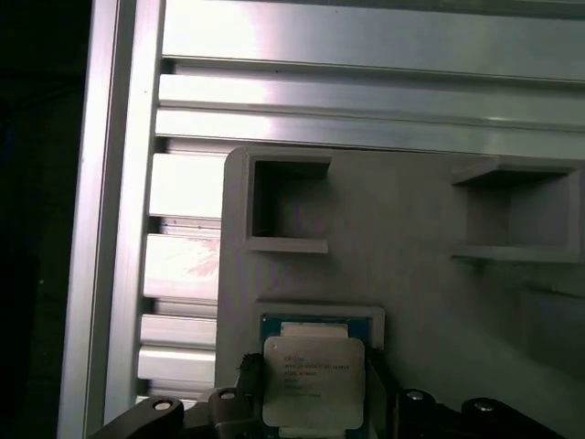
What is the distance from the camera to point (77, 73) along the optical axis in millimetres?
1015

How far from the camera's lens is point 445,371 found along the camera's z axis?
0.548ft

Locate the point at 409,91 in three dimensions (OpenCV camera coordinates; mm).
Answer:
(59, -66, 179)

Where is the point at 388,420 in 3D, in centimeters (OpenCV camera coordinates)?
(3.1, 6.2, 11.4)

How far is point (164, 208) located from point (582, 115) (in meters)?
0.211

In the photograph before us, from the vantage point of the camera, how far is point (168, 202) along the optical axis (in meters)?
0.179

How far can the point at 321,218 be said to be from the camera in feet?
0.562

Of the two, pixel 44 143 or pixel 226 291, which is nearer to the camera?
pixel 226 291

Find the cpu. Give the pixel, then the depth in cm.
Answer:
[313, 379], 15.0 cm

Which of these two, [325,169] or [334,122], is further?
[334,122]

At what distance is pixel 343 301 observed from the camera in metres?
0.169

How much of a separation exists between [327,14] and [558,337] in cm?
18.0

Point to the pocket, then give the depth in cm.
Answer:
[320, 320], 15.9 cm

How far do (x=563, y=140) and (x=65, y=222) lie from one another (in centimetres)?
114.4

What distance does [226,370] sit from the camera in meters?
0.167

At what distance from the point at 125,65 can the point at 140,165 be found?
5.2 centimetres

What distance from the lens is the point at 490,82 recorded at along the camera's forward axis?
7.03 inches

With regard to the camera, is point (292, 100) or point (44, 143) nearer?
point (292, 100)

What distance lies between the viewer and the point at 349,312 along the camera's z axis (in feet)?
0.525
